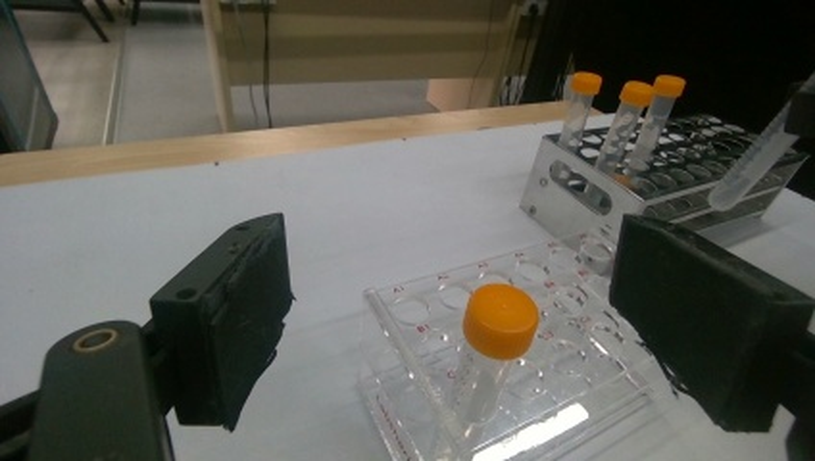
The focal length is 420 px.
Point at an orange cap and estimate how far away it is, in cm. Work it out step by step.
Position in the image: (502, 310)
Edges: (488, 356), (511, 287)
Size in the image = √((511 − 488)² + (356 − 287)²) = 73 px
Real size ≈ 2.2 cm
Depth = focal length × real size ÷ size in the image = 420 × 2.2 ÷ 73 = 12.7 cm
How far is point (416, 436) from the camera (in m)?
0.187
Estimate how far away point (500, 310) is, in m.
0.120
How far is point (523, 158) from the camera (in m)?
0.475
